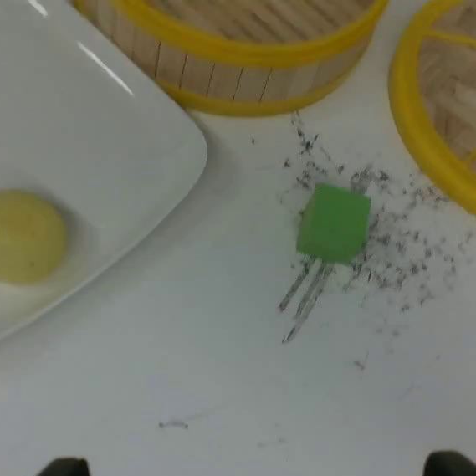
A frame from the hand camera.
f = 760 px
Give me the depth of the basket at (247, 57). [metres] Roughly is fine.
0.43 m

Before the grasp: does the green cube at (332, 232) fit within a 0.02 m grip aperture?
no

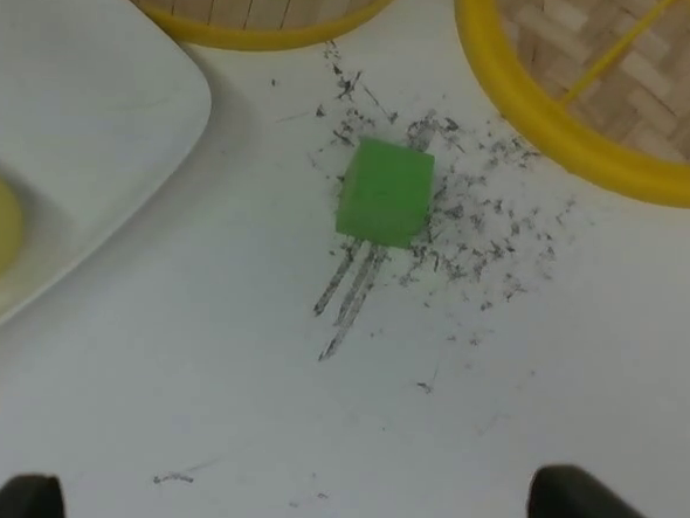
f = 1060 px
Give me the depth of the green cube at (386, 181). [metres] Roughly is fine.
0.45 m

